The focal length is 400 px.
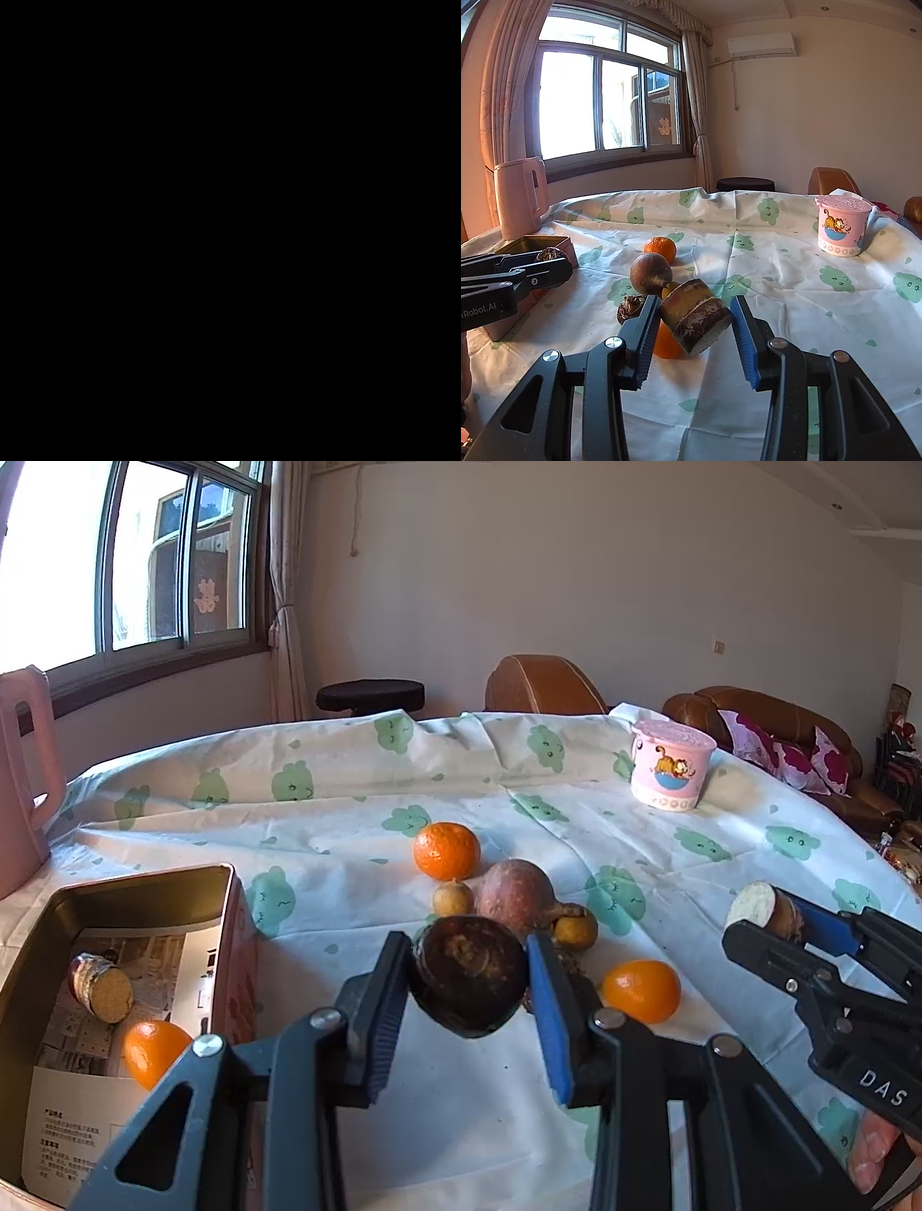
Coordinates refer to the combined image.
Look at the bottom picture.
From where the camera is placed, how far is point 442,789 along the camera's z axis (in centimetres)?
40.9

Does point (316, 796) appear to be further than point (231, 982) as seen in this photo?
Yes

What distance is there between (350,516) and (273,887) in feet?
8.618

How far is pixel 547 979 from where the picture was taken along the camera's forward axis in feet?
0.298

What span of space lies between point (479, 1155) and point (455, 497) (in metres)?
2.741

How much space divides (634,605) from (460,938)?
2.710m

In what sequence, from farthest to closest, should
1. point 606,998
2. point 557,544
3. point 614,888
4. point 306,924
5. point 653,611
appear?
1. point 653,611
2. point 557,544
3. point 614,888
4. point 306,924
5. point 606,998

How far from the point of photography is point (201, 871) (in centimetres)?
19.7

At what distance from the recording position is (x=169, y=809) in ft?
1.056

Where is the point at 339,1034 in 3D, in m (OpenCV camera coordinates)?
(-0.025, 0.041, 0.072)

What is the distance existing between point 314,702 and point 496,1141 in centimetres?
256.5

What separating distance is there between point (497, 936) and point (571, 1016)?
0.122 ft

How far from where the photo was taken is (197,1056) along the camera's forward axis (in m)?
0.058

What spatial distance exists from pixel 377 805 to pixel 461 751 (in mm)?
112

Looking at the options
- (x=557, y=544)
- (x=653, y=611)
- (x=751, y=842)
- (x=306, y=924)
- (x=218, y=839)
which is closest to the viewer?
(x=306, y=924)

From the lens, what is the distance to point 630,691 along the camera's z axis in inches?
92.76

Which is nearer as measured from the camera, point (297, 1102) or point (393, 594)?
point (297, 1102)

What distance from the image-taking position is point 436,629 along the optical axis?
2223mm

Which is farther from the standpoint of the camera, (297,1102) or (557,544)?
(557,544)

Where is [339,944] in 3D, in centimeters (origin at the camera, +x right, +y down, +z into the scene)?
(-6.9, 6.2, 21.5)

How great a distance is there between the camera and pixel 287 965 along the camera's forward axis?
199 millimetres

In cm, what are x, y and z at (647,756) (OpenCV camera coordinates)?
(20.3, -8.8, 39.8)

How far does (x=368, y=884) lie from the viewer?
0.265 meters
